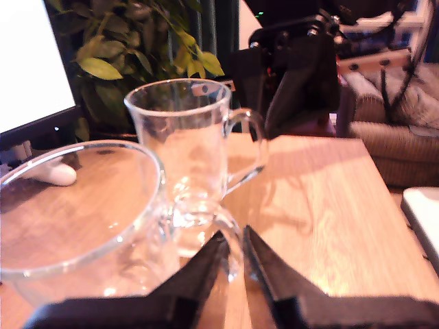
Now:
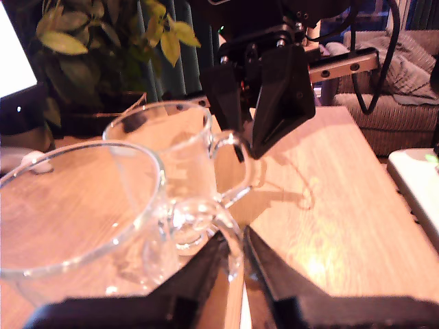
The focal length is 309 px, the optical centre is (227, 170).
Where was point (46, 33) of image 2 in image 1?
[86, 59]
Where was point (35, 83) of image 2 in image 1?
[73, 105]
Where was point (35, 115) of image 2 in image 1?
[68, 134]
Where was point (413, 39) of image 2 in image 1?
[431, 72]
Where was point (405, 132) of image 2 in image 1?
[419, 164]
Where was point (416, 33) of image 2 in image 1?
[434, 67]
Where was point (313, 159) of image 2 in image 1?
[328, 191]
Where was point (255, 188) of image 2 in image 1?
[271, 217]
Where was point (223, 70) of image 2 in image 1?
moved
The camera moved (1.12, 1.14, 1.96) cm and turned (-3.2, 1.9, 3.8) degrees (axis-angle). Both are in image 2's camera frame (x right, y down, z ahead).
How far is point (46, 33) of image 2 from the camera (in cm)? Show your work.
Same point in image 1: (86, 59)
Lens distortion: small
Corrected for the turn = (86, 59) rotated by (3.2, -1.9, -3.8) degrees = (62, 47)
Disparity in x = 62 - 46 = 16 px
Pixels from centre = 62 - 227 = -165 px
Depth = (focal length * move right - pixels from centre * move ahead) / disparity = (309 * 1.12 - (-165) * 1.96) / 16 = (346.08 - (-323.4)) / 16 = 669.48 / 16 = 41.8 cm
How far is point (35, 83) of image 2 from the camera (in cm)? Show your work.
Same point in image 1: (73, 105)
Lens distortion: small
Corrected for the turn = (73, 105) rotated by (3.2, -1.9, -3.8) degrees = (53, 97)
Disparity in x = 53 - 35 = 18 px
Pixels from centre = 53 - 227 = -174 px
Depth = (focal length * move right - pixels from centre * move ahead) / disparity = (309 * 1.12 - (-174) * 1.96) / 18 = (346.08 - (-341.04)) / 18 = 687.12 / 18 = 38.2 cm
